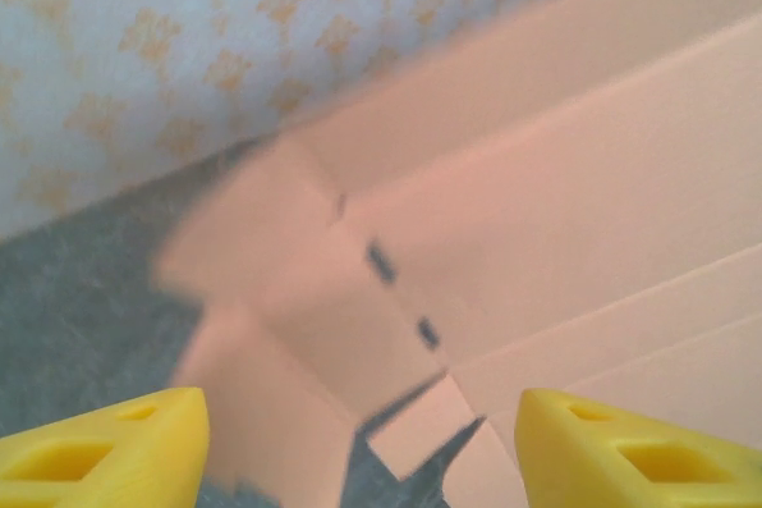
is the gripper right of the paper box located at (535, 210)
Nope.
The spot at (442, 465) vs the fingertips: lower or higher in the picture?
Lower.
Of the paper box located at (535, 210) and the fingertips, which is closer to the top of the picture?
The paper box located at (535, 210).
